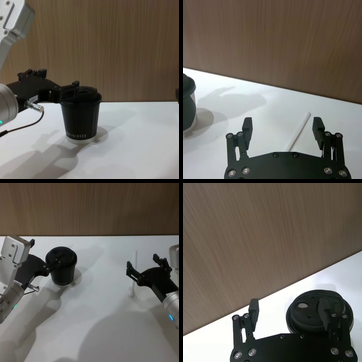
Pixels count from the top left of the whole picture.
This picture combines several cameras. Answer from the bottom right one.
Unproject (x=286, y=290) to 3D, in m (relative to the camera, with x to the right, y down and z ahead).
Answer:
(0.042, 0.053, 0.427)

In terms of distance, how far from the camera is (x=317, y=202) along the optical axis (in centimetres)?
38.6

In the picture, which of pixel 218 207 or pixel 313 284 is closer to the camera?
pixel 218 207

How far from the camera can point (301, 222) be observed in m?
0.390

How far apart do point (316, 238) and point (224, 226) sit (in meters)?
0.253

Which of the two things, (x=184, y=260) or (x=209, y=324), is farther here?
(x=209, y=324)

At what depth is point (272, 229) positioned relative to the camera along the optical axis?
0.369m

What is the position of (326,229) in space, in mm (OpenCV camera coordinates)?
(163, -129, 429)

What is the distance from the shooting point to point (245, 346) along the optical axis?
0.391 feet

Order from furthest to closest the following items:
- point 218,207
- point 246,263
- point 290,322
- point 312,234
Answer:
point 312,234 > point 246,263 > point 218,207 > point 290,322

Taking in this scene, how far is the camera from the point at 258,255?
37.9 cm

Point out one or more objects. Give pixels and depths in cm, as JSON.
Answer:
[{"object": "black lid", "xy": [308, 315], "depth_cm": 18.6}]

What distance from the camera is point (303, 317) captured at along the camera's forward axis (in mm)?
186

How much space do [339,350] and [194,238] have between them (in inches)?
12.78

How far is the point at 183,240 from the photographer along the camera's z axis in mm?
309

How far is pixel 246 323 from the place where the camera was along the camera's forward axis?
0.152 m

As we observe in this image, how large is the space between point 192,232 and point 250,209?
12.8 cm

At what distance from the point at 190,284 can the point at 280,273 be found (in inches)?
8.89
